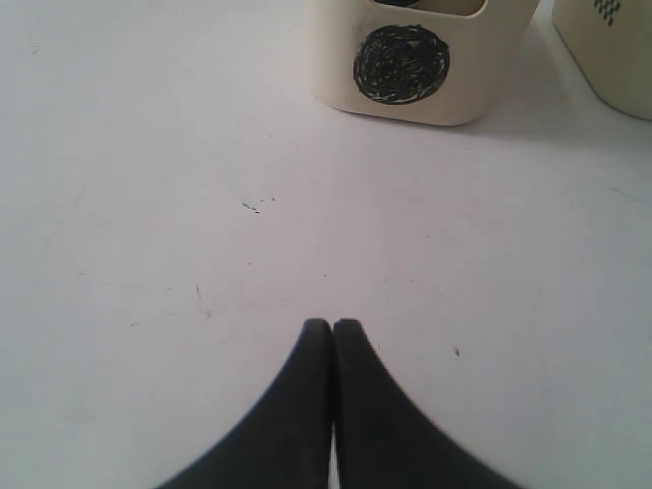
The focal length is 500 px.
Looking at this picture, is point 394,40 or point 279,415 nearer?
point 279,415

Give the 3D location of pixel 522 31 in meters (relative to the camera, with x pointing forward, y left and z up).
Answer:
(0.256, -0.100, 0.097)

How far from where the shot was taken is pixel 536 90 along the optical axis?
1.152ft

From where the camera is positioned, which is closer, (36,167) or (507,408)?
(507,408)

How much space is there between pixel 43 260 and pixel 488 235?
0.220 metres

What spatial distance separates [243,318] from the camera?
22.4cm

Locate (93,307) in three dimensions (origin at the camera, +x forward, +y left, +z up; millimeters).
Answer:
(224, 102, -38)

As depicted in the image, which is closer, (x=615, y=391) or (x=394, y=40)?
(x=615, y=391)

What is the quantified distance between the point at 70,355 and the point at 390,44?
0.209m

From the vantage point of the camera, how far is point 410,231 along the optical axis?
0.261 metres

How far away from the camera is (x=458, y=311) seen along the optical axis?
0.232 meters

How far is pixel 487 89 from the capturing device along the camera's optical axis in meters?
0.289

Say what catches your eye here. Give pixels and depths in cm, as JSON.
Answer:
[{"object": "circle bin", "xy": [409, 60], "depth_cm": 26.8}]

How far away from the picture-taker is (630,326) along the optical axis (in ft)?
0.761

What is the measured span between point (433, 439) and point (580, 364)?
0.179 m

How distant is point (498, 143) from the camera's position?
1.023 ft

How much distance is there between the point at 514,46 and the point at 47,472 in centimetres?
28.2

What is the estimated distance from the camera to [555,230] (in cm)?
26.7
